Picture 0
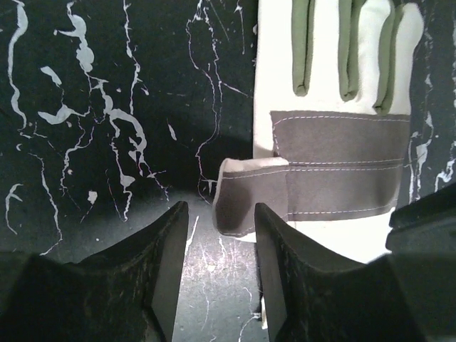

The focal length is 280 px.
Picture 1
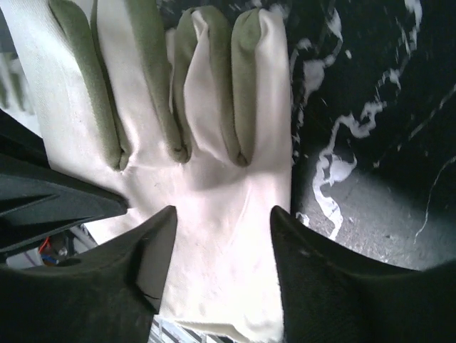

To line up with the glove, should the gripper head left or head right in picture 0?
right
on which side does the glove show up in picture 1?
left
